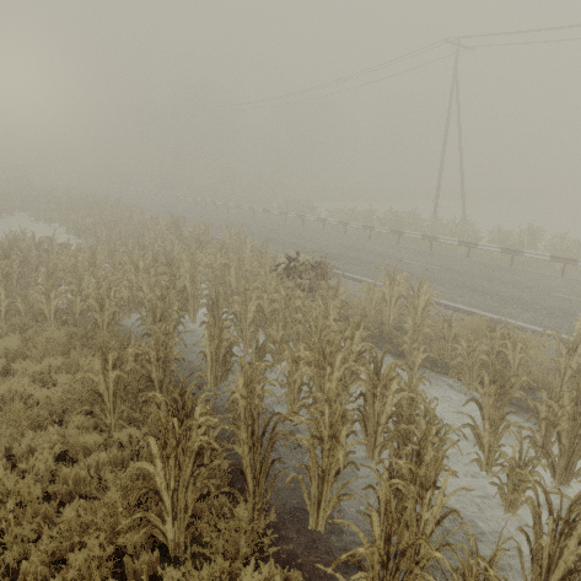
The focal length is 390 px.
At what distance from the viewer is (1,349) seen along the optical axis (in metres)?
8.53

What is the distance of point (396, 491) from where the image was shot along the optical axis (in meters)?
4.77

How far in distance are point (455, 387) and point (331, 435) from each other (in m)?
5.19

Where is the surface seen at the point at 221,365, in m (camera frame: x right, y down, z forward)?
(-1.47, 1.54, 8.35)

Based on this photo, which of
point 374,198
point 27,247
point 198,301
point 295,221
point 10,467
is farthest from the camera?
point 374,198

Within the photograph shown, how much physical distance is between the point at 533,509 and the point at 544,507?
234cm

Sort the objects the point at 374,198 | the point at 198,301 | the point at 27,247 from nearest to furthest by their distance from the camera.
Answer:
the point at 198,301
the point at 27,247
the point at 374,198

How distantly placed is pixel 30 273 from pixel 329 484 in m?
12.9

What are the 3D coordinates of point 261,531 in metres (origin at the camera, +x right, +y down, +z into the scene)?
(-0.36, 2.81, 4.85)

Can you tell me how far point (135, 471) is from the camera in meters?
5.89

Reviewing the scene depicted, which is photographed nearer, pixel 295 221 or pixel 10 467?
pixel 10 467

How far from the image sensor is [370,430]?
663 cm

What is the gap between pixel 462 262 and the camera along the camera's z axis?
61.0 feet

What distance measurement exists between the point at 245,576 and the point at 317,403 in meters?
2.87

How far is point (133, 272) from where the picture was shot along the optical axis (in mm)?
11796

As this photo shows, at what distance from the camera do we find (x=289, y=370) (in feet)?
23.2

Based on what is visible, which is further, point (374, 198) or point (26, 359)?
point (374, 198)

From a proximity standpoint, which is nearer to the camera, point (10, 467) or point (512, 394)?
point (10, 467)

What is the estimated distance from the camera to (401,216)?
80.5ft

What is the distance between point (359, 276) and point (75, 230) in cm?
1747

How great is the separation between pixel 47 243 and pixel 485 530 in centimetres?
1680
